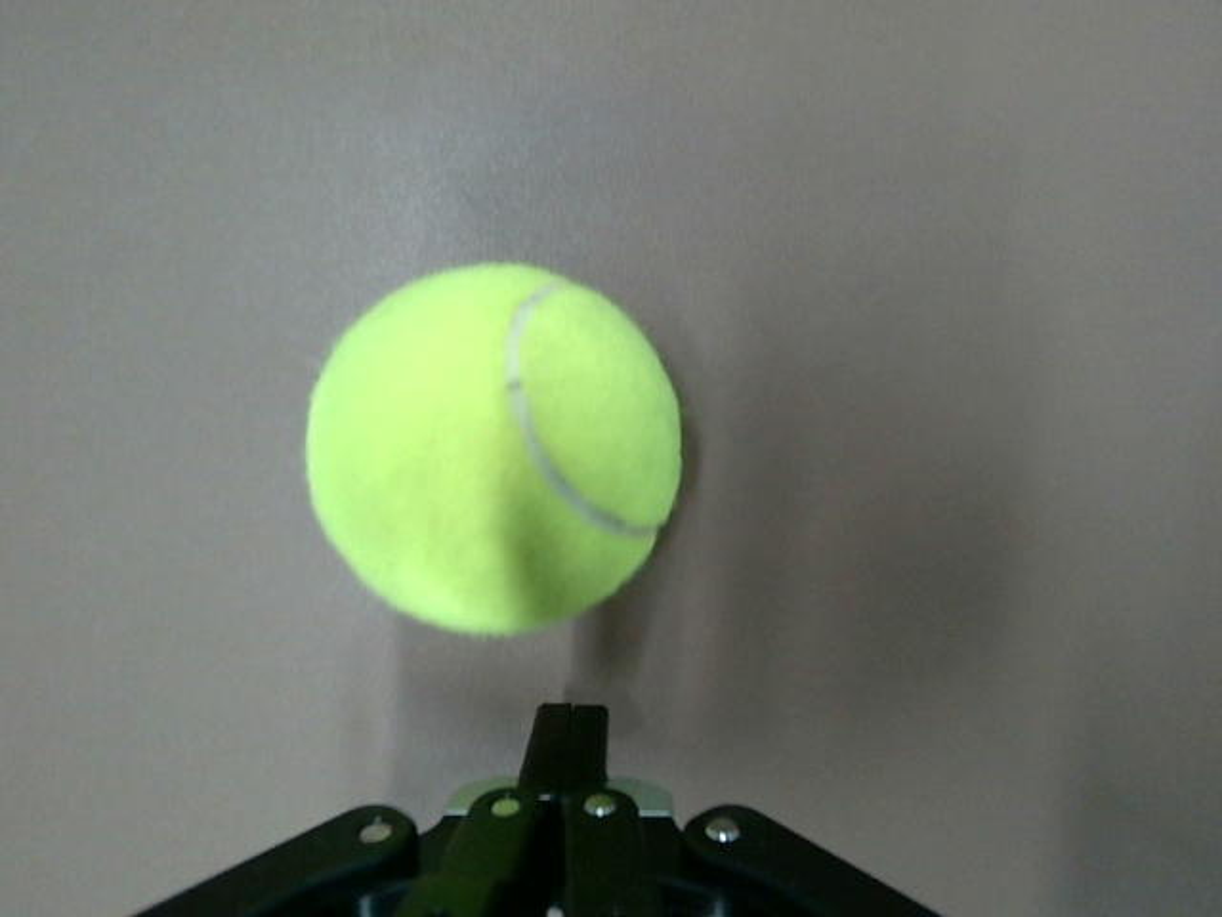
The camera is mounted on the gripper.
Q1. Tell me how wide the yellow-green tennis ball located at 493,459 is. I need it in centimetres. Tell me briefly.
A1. About 6.6 cm.

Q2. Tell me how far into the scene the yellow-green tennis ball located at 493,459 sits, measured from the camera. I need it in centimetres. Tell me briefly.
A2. The depth is 11.9 cm.

